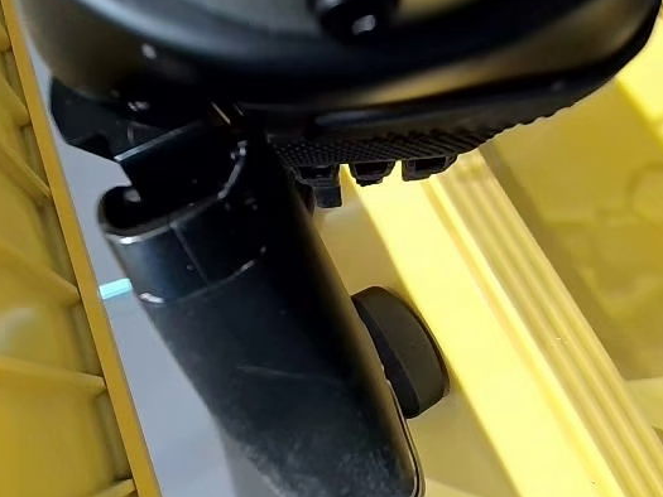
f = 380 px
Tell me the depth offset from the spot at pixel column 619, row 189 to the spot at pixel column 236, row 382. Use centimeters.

-47.7 cm

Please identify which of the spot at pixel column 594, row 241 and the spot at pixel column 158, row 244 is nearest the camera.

the spot at pixel column 158, row 244

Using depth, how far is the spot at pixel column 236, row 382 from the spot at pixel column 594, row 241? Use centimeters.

68.7 cm

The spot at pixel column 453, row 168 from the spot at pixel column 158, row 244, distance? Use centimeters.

28.1 cm

